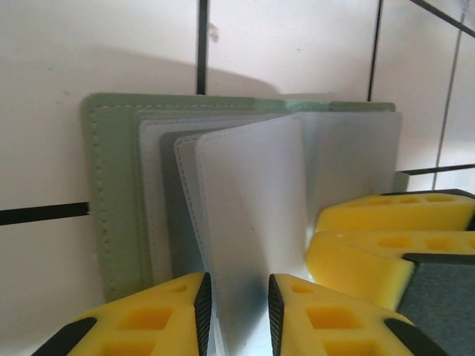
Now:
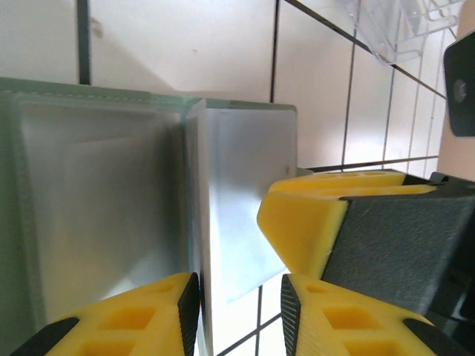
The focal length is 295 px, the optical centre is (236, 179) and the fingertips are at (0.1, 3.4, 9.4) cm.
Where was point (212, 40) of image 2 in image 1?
[315, 37]
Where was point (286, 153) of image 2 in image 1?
[386, 157]
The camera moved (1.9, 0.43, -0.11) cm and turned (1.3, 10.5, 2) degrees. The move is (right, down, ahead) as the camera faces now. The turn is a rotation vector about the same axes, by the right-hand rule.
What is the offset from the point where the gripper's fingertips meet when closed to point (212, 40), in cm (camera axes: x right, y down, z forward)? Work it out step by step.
In image 1: (315, 37)
Lens distortion: small
With the camera's turn undone = (315, 37) rotated by (-1.3, -10.5, -2) degrees = (254, 48)
Shift in x = 254 - 212 = 42 px
Pixels from centre = 254 - 236 = 18 px
Depth = (focal length × move right - pixels from centre × move ahead) / shift = (295 × 1.9 - 18 × (-0.11)) / 42 = (560.5 - (-1.98)) / 42 = 562.48 / 42 = 13.4 cm
Right of the camera = (x - centre x) × depth / focal length = (212 - 236) × 13.4 / 295 = -1.1 cm
Down from the camera = (y - centre y) × depth / focal length = (40 - 179) × 13.4 / 295 = -6.3 cm
From the fingertips = (right, down, depth) - fingertips = (-1.1, -6.3, 13.4) - (0.1, 3.4, 9.4) = (-1.2, -9.7, 4.0) cm
Would the fingertips close on that exact spot? no
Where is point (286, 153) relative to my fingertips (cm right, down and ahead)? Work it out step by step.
In image 1: (386, 157)
Lens distortion: small
With the camera's turn undone = (386, 157) rotated by (-1.3, -10.5, -2) degrees = (322, 161)
Shift in x = 322 - 286 = 36 px
Pixels from centre = 322 - 236 = 86 px
Depth = (focal length × move right - pixels from centre × move ahead) / shift = (295 × 1.9 - 86 × (-0.11)) / 36 = (560.5 - (-9.46)) / 36 = 569.96 / 36 = 15.8 cm
Right of the camera = (x - centre x) × depth / focal length = (286 - 236) × 15.8 / 295 = 2.7 cm
Down from the camera = (y - centre y) × depth / focal length = (153 - 179) × 15.8 / 295 = -1.4 cm
From the fingertips = (right, down, depth) - fingertips = (2.7, -1.4, 15.8) - (0.1, 3.4, 9.4) = (2.6, -4.8, 6.4) cm
Would the fingertips close on that exact spot? no
